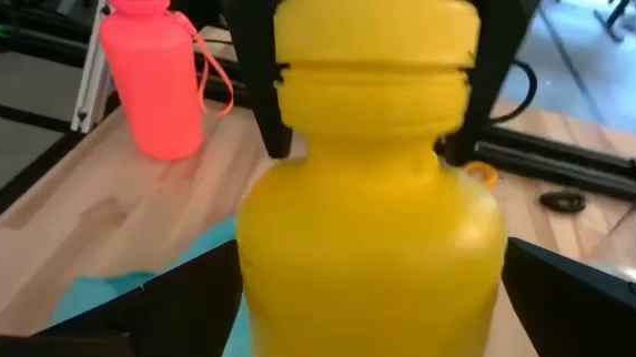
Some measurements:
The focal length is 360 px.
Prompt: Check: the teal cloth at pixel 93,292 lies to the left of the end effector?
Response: Yes

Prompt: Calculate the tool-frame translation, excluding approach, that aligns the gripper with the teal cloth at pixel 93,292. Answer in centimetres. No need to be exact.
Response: Go 20 cm left and 10 cm down.

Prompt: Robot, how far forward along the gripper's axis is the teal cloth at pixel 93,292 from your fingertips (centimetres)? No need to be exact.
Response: Looks like 12 cm.

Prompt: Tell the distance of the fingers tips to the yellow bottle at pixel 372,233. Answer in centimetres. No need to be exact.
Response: About 4 cm.

